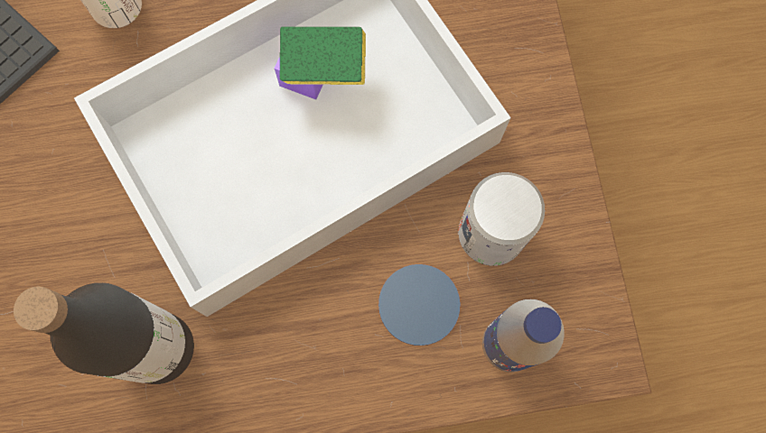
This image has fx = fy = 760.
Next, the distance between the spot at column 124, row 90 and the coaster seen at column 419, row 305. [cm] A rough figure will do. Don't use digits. Thirty-nine centimetres
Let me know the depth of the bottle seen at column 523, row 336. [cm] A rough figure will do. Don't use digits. Sixty-seven centimetres
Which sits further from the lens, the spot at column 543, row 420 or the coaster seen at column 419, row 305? The spot at column 543, row 420
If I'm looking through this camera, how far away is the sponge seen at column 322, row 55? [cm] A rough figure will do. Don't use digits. Eighty centimetres
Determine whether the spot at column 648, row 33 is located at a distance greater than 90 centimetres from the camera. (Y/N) Y
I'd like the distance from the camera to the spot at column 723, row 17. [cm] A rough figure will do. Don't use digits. One hundred eighty centimetres
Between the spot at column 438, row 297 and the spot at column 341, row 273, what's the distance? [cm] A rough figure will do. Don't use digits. Eleven centimetres
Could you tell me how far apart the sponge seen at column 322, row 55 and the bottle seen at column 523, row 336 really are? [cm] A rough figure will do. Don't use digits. Thirty-six centimetres
